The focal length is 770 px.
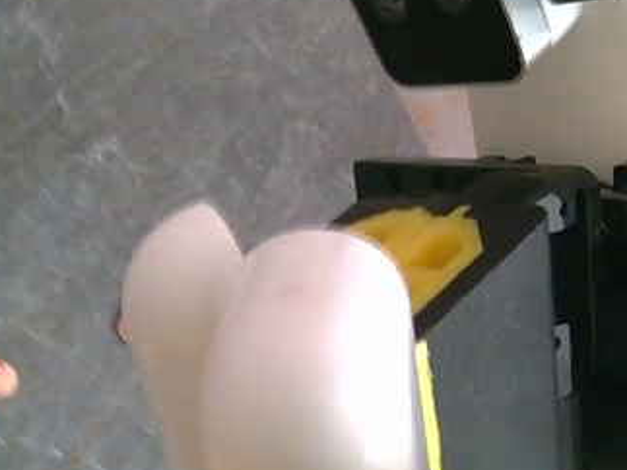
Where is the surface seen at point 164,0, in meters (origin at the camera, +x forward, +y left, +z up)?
(0.478, 0.090, 0.142)

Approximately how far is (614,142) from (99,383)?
251 mm

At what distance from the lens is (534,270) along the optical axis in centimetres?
12.7

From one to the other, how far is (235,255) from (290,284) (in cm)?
2.1

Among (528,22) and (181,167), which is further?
(181,167)

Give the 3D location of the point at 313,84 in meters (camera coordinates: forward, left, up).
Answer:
(0.576, -0.001, 0.112)

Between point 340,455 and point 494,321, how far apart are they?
0.057 meters

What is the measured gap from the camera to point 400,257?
0.456 feet

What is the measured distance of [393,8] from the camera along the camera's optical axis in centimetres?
15.5

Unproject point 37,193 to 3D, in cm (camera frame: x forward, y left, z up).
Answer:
(35.2, 12.2, 1.8)

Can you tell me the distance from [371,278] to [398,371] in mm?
11

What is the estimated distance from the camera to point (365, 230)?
0.508 ft

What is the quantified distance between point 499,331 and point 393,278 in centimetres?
4.5

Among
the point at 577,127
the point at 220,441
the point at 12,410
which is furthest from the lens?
the point at 12,410

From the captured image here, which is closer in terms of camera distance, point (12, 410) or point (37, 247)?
point (12, 410)

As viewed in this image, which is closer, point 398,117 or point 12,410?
point 12,410

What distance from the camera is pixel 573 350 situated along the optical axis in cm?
14.9

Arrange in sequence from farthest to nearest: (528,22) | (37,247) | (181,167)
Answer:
(181,167), (37,247), (528,22)

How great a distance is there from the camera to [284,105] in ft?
1.753

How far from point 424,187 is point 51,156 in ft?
0.788

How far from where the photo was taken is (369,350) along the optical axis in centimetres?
7.7

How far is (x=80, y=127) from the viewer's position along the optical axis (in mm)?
386

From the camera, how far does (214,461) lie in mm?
78
